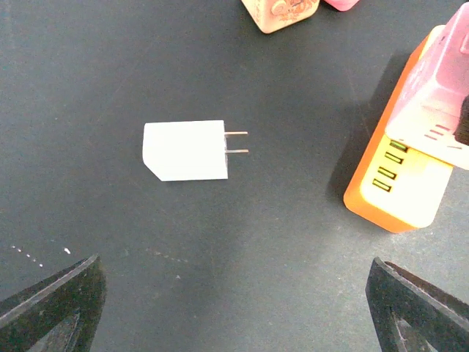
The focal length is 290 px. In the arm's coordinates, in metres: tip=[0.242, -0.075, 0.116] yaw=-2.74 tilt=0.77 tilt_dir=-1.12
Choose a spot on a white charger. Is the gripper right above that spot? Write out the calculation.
White charger: pixel (187, 150)
Where the gripper would land: (246, 275)
Error right in the image: about -0.035 m
Error up in the image: about 0.074 m
Image right, in the arm's axes = (cos(yaw), sin(yaw)) = (cos(-2.74), sin(-2.74)) = (-0.920, -0.391)
Image up, in the arm's axes = (-sin(yaw), cos(yaw)) = (0.391, -0.920)
Move = error right * image right + error up * image up = -0.035 * (-0.920, -0.391) + 0.074 * (0.391, -0.920) = (0.061, -0.054) m
Goal = tip + move = (0.242, -0.075) + (0.061, -0.054) = (0.303, -0.129) m
Length of the move = sqrt(0.061^2 + (-0.054)^2) = 0.081 m
Lined up (within 0.02 m)? 0.081 >= 0.02, so no
